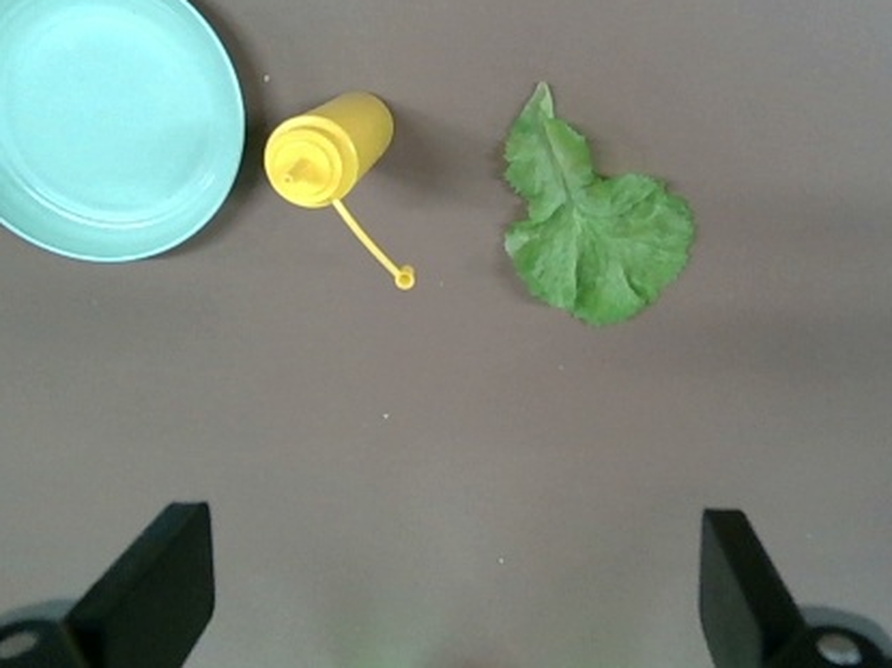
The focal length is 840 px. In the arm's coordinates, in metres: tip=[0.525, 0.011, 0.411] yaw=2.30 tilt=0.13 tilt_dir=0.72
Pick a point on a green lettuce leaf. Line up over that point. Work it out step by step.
Green lettuce leaf: at (602, 243)
Where the gripper would land: (496, 167)
Error right in the image ≈ 0.071 m
Error up in the image ≈ -0.051 m
Image right, in the arm's axes = (cos(yaw), sin(yaw)) = (cos(2.30), sin(2.30)) = (-0.666, 0.746)
Image up, in the arm's axes = (-sin(yaw), cos(yaw)) = (-0.746, -0.666)
Move = error right × image right + error up × image up = 0.071 × (-0.666, 0.746) + (-0.051) × (-0.746, -0.666) = (-0.009, 0.087) m
New position = tip + move = (0.525, 0.011) + (-0.009, 0.087) = (0.516, 0.098) m
Distance to move = √((-0.009)² + 0.087²) = 0.087 m
Lined up before moving (within 0.02 m)? 0.087 ≥ 0.02, so no
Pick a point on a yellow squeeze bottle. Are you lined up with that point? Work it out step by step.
Yellow squeeze bottle: at (325, 147)
Where the gripper would land: (496, 167)
Error right in the image ≈ -0.081 m
Error up in the image ≈ 0.038 m
Image right, in the arm's axes = (cos(yaw), sin(yaw)) = (cos(2.30), sin(2.30)) = (-0.666, 0.746)
Image up, in the arm's axes = (-sin(yaw), cos(yaw)) = (-0.746, -0.666)
Move = error right × image right + error up × image up = -0.081 × (-0.666, 0.746) + 0.038 × (-0.746, -0.666) = (0.026, -0.086) m
New position = tip + move = (0.525, 0.011) + (0.026, -0.086) = (0.551, -0.075) m
Distance to move = √(0.026² + (-0.086)²) = 0.090 m
Lined up (within 0.02 m)? 0.090 ≥ 0.02, so no
